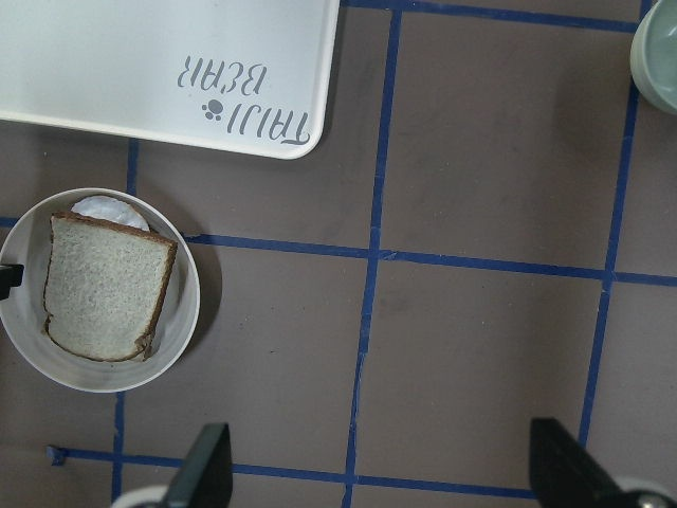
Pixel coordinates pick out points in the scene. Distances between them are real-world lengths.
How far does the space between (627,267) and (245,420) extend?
1.375 feet

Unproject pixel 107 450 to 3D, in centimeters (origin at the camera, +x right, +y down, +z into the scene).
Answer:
(-24.7, 20.8, 51.9)

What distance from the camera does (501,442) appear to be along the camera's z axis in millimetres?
514

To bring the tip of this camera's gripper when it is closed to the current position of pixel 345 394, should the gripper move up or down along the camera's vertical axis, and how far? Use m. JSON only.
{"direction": "down", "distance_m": 0.087}

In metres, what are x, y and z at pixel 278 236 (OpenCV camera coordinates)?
(-0.062, -0.018, 0.492)

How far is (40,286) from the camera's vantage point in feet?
1.637

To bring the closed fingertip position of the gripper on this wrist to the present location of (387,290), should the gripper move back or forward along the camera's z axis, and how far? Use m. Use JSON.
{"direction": "forward", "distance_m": 0.337}

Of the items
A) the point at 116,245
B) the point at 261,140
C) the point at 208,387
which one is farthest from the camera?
the point at 208,387

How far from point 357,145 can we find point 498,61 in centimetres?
15.7

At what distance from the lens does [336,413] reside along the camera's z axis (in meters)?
0.511

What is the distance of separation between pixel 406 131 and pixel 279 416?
31.7 cm

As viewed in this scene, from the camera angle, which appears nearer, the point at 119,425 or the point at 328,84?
the point at 328,84

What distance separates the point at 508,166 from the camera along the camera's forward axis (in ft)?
1.582

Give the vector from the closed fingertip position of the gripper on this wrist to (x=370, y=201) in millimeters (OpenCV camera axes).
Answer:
(18, -110, 327)

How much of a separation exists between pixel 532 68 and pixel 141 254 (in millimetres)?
410

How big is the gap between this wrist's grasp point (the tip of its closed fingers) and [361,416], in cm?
36.9

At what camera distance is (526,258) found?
0.492 metres

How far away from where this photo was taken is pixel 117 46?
47.0 centimetres

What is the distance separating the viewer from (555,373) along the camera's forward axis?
50.5 centimetres

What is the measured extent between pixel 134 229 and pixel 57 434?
24.9cm

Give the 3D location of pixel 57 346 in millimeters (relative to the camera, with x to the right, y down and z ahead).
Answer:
(-288, 94, 499)

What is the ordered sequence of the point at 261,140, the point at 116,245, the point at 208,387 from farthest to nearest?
the point at 208,387, the point at 261,140, the point at 116,245

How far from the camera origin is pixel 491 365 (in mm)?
505

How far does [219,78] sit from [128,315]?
24.7 cm

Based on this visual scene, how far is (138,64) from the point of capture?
1.549ft

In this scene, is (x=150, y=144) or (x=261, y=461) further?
(x=261, y=461)

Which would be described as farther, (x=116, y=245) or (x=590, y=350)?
(x=590, y=350)
